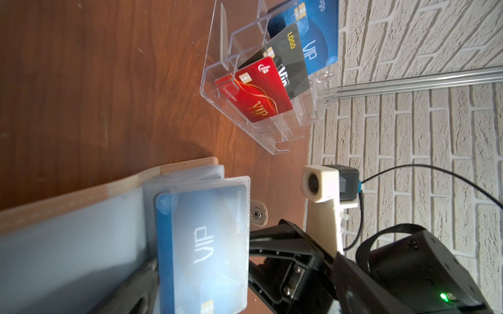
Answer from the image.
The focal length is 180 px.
[request] Which item is farther from the fingertips of the robot's gripper, the blue credit card near (x=315, y=14) or the red VIP card near (x=257, y=94)?
[reply] blue credit card
[request] Which way along the left-right axis of the frame is the black VIP card near (x=283, y=47) from the hand?
[reply] right
